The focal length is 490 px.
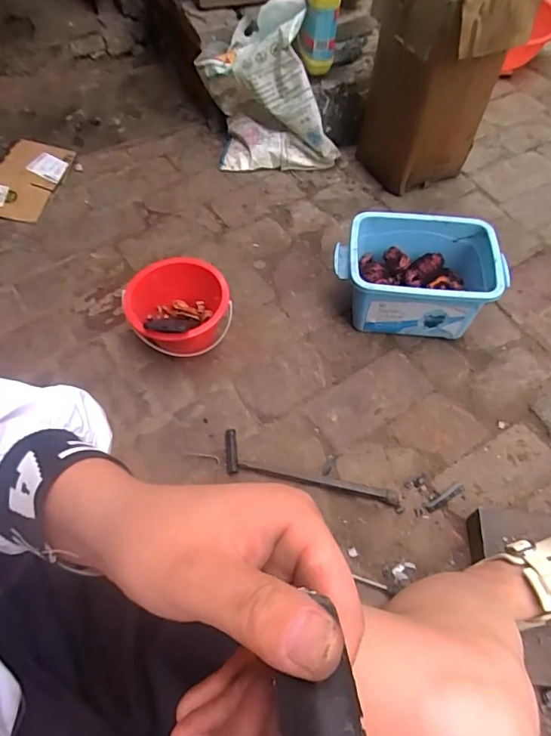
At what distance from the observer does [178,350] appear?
898mm

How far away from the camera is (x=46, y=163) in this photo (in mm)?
1228

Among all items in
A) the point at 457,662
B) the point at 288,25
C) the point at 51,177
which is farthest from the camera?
the point at 51,177

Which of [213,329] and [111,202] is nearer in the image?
[213,329]

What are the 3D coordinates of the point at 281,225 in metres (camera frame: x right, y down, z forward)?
(0.013, -0.331, 1.134)

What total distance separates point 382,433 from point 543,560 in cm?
32.2

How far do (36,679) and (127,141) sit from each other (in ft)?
4.212

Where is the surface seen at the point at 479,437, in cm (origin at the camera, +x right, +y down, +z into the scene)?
(35.6, 12.0, 84.8)

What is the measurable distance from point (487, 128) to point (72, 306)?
1.112 meters

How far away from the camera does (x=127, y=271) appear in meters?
1.082

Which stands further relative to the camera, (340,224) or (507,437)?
(340,224)

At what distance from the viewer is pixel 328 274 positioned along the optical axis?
1.040m

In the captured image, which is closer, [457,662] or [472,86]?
[457,662]

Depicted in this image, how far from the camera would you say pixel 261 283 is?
1042 mm

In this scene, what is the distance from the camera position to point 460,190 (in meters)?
1.149

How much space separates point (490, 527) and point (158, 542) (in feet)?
2.213

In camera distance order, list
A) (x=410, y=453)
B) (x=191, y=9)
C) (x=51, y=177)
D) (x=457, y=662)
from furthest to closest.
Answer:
(x=51, y=177), (x=191, y=9), (x=410, y=453), (x=457, y=662)

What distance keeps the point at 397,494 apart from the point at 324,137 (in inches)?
32.73

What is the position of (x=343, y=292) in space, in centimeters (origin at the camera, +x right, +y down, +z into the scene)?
(14.1, -15.7, 100.9)

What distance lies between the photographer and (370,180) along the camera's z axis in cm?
118.9

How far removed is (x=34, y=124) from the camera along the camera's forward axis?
4.358ft

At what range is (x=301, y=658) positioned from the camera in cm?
13.3

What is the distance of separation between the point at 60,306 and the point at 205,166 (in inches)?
20.96
